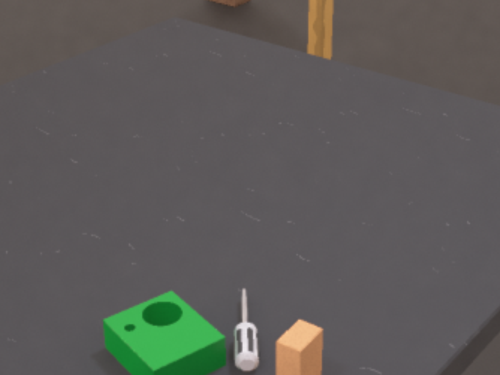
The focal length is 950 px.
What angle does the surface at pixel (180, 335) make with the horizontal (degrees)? 0 degrees
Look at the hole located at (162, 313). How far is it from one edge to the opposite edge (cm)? 3.1 centimeters
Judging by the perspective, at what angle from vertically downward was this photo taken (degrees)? 60 degrees
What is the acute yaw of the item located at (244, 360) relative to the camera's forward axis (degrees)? 2 degrees
